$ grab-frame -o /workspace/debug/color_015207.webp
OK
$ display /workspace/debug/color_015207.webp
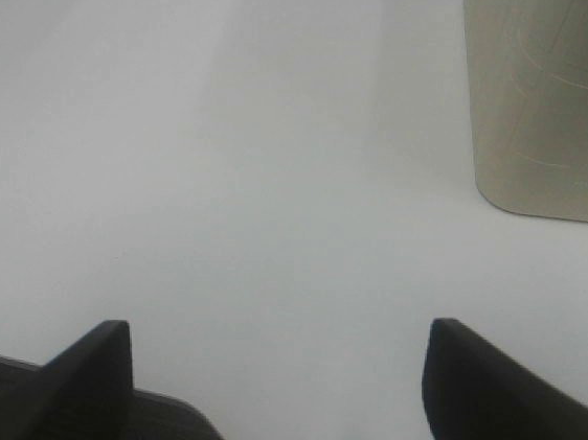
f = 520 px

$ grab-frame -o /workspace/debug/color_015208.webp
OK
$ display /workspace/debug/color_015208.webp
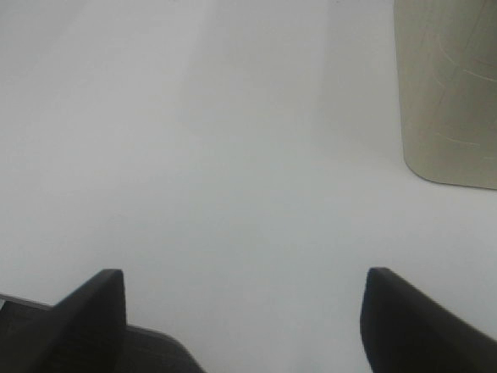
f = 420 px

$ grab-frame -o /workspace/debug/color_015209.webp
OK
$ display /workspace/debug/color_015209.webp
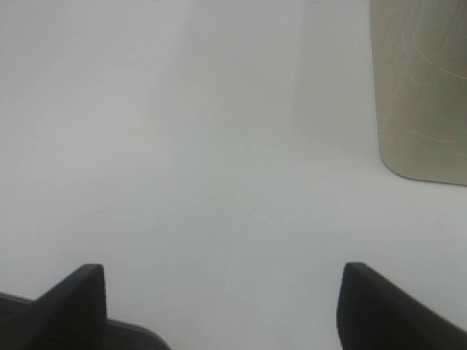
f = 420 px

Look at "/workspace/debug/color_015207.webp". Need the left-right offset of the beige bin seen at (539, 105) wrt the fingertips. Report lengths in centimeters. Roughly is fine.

17 right

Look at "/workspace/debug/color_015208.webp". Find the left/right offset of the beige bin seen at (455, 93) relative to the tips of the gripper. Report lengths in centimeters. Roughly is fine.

17 right

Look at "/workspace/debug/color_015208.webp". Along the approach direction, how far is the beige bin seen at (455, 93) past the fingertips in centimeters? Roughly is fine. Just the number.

22

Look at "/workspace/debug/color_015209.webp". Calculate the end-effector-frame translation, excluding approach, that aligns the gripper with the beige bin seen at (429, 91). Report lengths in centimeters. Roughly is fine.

17 right; 2 up

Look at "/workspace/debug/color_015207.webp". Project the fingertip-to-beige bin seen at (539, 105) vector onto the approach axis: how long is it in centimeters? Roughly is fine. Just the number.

22

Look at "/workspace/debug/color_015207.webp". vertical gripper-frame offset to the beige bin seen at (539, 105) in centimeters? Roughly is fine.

2 up

